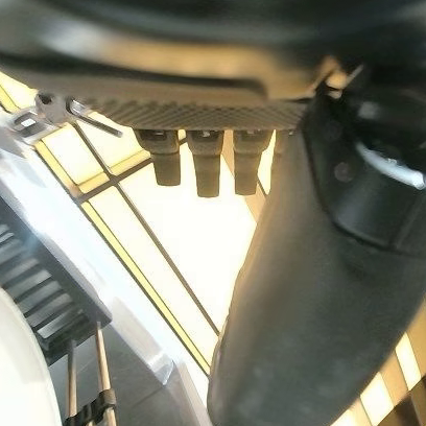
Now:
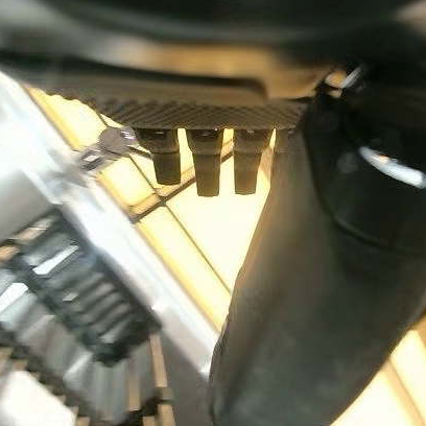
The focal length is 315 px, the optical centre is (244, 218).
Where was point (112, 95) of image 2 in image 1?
on the gripper
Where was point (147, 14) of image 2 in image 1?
on the gripper
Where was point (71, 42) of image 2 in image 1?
on the gripper
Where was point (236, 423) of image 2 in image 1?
on the gripper
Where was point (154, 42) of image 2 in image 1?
on the gripper
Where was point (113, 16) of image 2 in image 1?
on the gripper
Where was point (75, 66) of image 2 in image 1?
on the gripper
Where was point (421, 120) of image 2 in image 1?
on the gripper
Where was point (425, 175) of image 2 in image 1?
on the gripper
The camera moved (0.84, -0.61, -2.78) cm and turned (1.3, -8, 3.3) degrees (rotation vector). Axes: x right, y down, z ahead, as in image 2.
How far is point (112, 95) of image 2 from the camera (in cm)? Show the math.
In image 1: it moves with the camera, so can't triangulate
Estimated depth ≈ 6.3 cm
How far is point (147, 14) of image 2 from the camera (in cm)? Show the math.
In image 1: it moves with the camera, so can't triangulate
Estimated depth ≈ 4.4 cm
